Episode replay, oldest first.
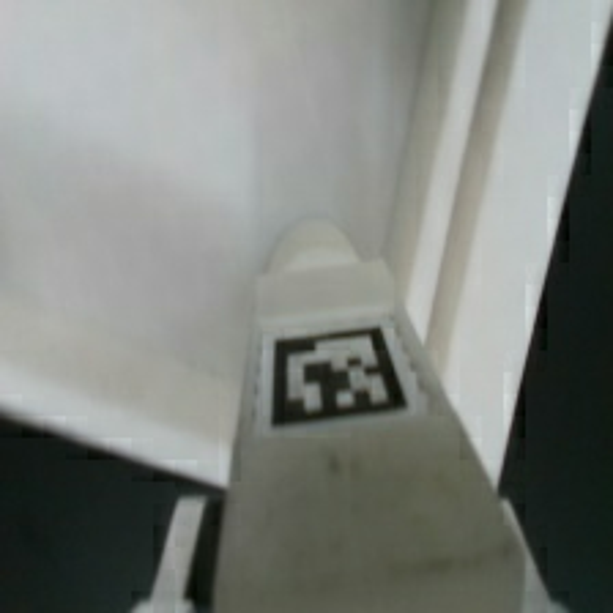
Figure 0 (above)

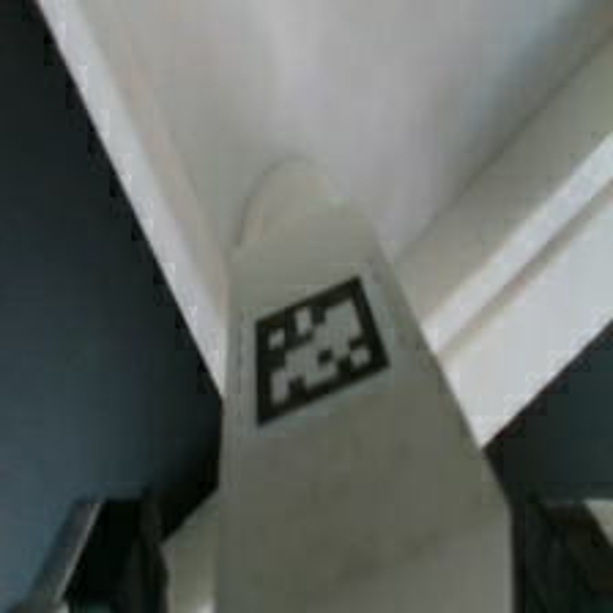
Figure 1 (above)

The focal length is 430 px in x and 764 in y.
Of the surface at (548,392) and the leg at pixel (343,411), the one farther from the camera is the surface at (548,392).
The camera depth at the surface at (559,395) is 15.9 cm.
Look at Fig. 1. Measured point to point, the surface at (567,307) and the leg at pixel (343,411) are 9.1 cm apart.
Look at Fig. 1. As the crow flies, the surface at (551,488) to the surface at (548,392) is 2.6 cm.
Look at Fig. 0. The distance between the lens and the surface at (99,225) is 12.9 cm.
